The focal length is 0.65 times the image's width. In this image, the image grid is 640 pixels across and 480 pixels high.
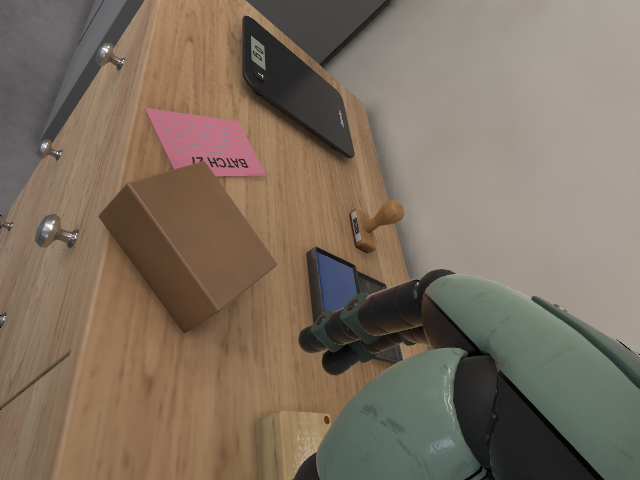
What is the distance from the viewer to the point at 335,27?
100.6cm

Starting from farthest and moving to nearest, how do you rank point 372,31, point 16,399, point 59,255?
point 372,31
point 59,255
point 16,399

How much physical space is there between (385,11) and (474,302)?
105.0 cm

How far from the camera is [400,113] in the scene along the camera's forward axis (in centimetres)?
82.0

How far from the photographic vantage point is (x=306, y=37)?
101.9 cm

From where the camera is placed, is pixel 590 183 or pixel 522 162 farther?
pixel 522 162

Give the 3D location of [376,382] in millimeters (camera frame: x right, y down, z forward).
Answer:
(11, 28, 82)

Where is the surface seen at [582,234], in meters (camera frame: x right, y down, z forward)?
(0.317, -0.007, 0.511)

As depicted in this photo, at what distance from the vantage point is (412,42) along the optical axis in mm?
871

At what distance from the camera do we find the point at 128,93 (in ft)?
1.63

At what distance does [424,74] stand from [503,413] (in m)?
0.84

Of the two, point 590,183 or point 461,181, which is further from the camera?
point 461,181

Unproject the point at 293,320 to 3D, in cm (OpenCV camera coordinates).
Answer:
(-2.6, 7.9, 41.3)

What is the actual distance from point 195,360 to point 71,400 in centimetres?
8.7

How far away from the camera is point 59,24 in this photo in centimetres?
148.9

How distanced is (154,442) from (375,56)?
2.941 feet

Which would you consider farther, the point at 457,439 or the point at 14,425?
the point at 14,425

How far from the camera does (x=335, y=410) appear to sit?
0.40m

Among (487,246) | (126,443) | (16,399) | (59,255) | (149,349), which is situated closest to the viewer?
(126,443)

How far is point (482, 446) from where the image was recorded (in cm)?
6.9

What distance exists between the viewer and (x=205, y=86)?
0.49m

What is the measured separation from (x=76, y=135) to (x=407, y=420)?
0.75 meters

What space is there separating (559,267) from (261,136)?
0.40 metres
